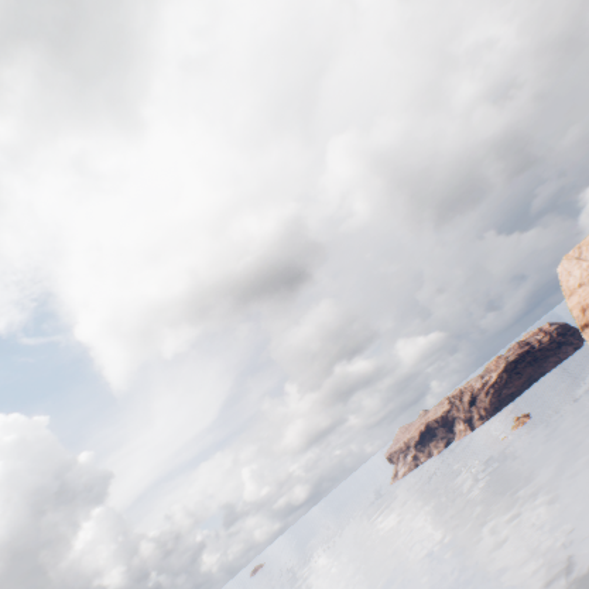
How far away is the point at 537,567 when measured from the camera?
6171cm

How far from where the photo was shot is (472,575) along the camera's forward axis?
237ft

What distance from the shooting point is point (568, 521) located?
67311 mm

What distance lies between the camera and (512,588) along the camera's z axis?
200 ft

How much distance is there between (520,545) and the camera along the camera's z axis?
231 feet
